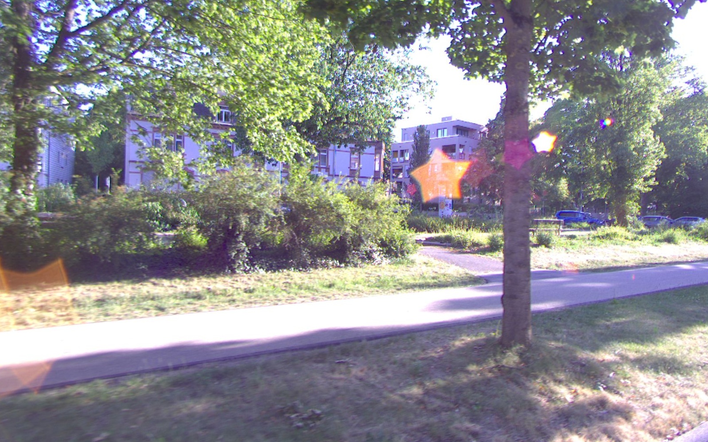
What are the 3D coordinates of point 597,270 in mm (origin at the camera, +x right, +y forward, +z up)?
(5343, 9727, -1030)

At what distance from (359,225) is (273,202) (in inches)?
82.8

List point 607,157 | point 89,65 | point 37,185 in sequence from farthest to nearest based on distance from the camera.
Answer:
point 607,157 > point 37,185 > point 89,65

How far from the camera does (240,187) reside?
732cm

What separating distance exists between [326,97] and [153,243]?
4296mm

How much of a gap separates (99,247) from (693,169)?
56980 millimetres

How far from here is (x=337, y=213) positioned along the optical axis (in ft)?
30.3

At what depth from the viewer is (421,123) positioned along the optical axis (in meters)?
67.2

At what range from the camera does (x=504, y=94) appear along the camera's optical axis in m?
4.12

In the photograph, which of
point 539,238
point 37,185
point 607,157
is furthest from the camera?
point 607,157

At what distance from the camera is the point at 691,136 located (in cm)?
4508

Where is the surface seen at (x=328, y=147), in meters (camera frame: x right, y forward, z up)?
(-3.20, 53.29, 8.63)

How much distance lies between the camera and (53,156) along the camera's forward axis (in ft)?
143

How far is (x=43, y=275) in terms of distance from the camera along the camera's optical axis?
6109mm

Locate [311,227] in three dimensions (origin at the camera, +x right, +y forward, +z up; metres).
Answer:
(-0.90, 9.29, -0.13)

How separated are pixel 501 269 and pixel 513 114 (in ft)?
4.60

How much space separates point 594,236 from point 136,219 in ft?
50.1

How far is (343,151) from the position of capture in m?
54.3

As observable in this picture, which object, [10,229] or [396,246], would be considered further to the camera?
[396,246]

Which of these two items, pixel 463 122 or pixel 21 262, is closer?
pixel 21 262

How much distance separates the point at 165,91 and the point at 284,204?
505 centimetres

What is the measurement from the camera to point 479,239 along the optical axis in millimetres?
13523

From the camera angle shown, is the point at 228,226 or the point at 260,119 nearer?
the point at 228,226
